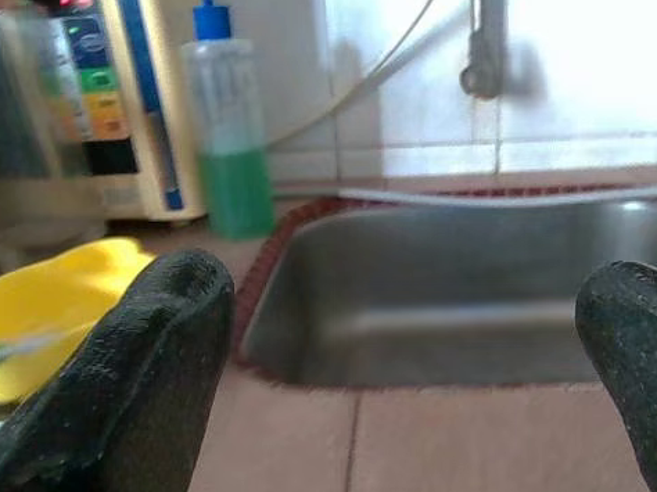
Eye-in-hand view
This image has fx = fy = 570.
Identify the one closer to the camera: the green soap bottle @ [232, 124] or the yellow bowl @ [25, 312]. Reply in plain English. When the green soap bottle @ [232, 124] and the yellow bowl @ [25, 312] are compared by distance to the camera, the closer is the yellow bowl.
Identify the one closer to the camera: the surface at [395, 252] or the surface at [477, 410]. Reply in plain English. When the surface at [395, 252] and the surface at [477, 410] are compared by distance to the camera, the closer is the surface at [477, 410].
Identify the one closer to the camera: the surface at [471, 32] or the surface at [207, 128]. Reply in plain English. When the surface at [471, 32] and the surface at [207, 128] are compared by distance to the camera, the closer is the surface at [207, 128].
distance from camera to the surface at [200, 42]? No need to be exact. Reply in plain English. From the viewpoint of this photo, the surface at [200, 42] is 46 cm away.
